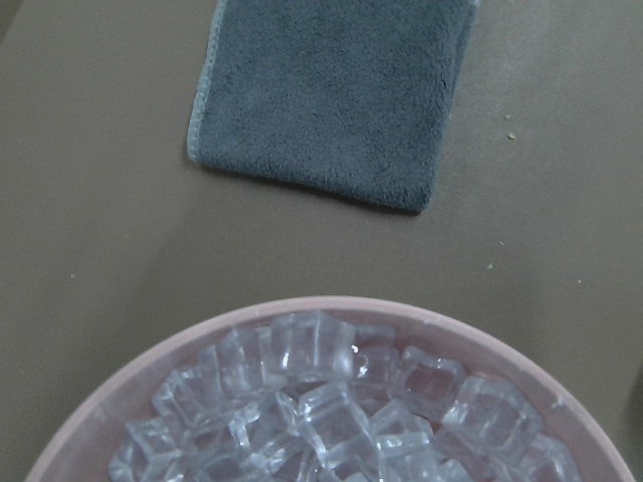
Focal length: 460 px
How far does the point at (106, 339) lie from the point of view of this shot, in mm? 232 mm.
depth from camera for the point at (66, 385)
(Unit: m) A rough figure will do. 0.23 m.
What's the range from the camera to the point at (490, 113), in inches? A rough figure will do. 10 in.
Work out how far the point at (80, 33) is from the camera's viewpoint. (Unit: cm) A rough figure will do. 24 cm.
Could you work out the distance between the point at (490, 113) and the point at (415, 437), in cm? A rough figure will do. 17 cm.
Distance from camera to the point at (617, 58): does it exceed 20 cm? Yes.
